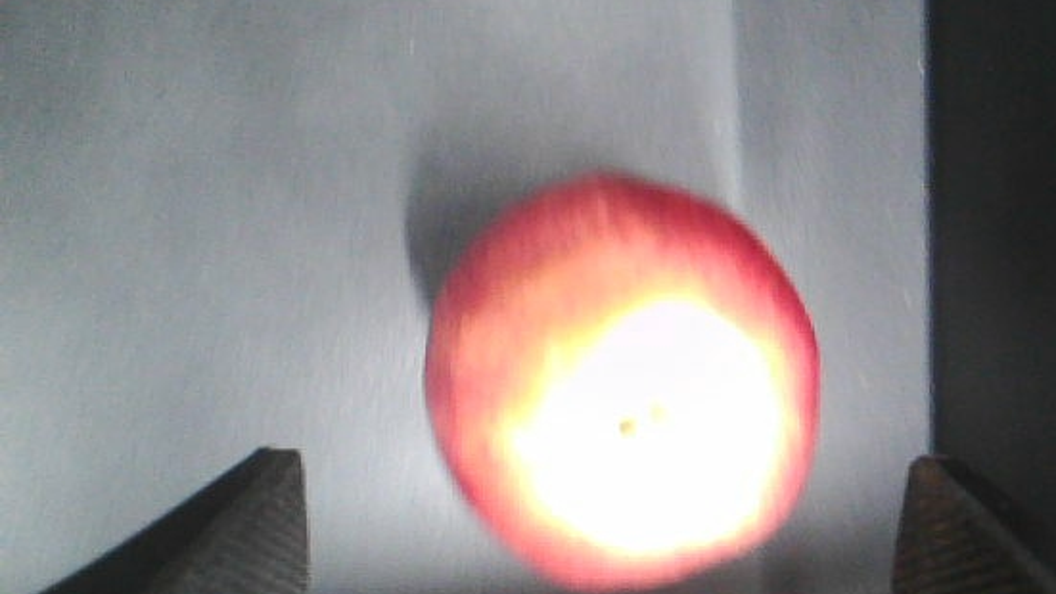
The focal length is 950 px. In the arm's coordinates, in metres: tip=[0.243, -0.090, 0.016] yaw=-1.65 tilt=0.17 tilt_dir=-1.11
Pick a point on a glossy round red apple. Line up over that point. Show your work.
Glossy round red apple: pixel (623, 384)
Spot straight below the gripper: (582, 396)
Error right in the picture ≈ 0.007 m
Error up in the picture ≈ 0.002 m
Picture right, in the arm's axes = (cos(yaw), sin(yaw)) = (cos(-1.65), sin(-1.65)) = (-0.079, -0.997)
Picture up, in the arm's axes = (-sin(yaw), cos(yaw)) = (0.997, -0.079)
Move = error right · picture right + error up · picture up = 0.007 · (-0.079, -0.997) + 0.002 · (0.997, -0.079) = (0.001, -0.007) m
Target = tip + move = (0.243, -0.090) + (0.001, -0.007) = (0.244, -0.097) m
Length of the move = √(0.001² + (-0.007)²) = 0.007 m
Lined up before moving (within 0.02 m)? 0.007 < 0.02, so yes
